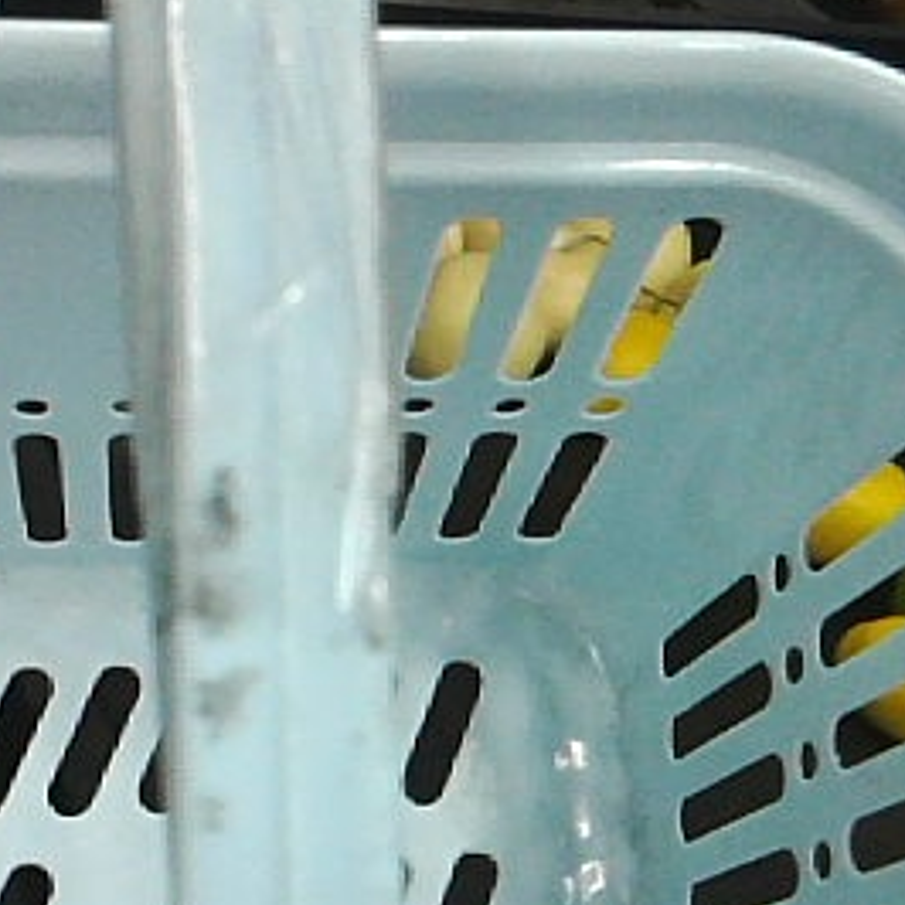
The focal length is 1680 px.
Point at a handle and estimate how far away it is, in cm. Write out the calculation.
Position in the image: (270, 603)
Edges: (160, 742), (391, 732)
Span in pixels = √((391 − 160)² + (742 − 732)²) = 231 px
Real span ≈ 1.2 cm
Depth = focal length × real span ÷ span in pixels = 1680 × 1.2 ÷ 231 = 8.7 cm
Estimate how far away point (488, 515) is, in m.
0.338
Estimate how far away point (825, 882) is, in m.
0.278
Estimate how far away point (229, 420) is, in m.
0.090
